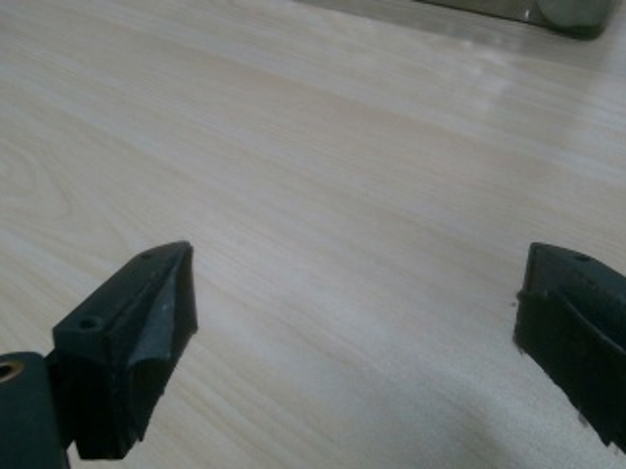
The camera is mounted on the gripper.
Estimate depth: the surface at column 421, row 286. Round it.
About 15 centimetres.
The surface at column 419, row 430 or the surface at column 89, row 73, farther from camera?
The surface at column 89, row 73.
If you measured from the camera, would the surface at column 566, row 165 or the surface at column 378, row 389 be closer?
The surface at column 378, row 389.
